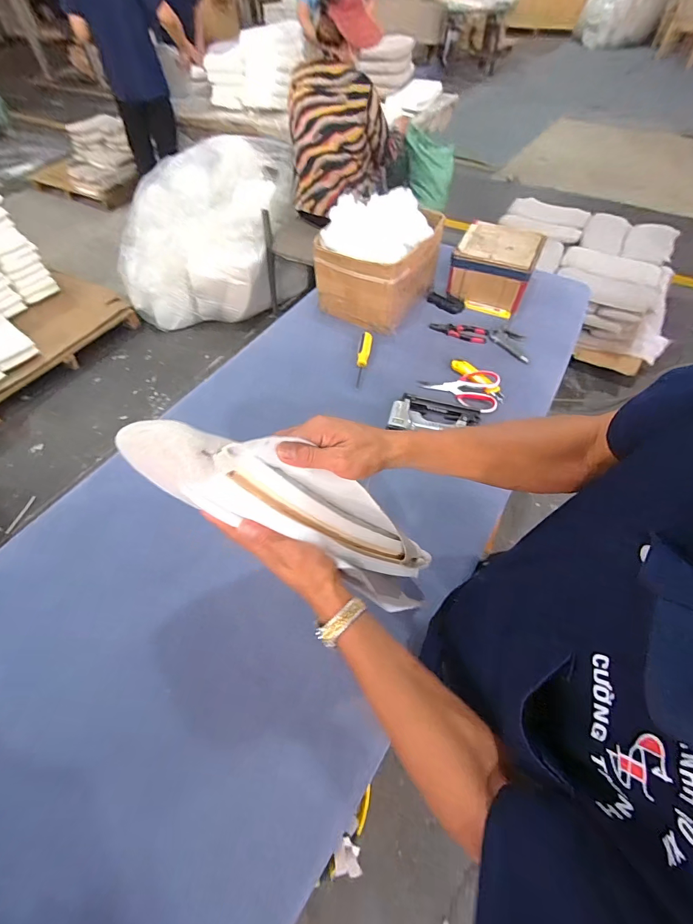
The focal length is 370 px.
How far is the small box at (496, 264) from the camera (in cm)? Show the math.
Edges: (505, 227), (479, 312)
Physical size across the view: about 25.9 cm
Size in pixels = sqrt((505 - 479)^2 + (312 - 227)^2) = 89 px
Depth = focal length * physical size / size in pixels = 370 * 25.9 / 89 = 107.7 cm
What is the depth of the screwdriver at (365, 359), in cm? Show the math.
Edges: (369, 332), (356, 386)
Physical size across the view: about 14.4 cm
Size in pixels = sqrt((369 - 356)^2 + (386 - 332)^2) = 56 px
Depth = focal length * physical size / size in pixels = 370 * 14.4 / 56 = 95.1 cm
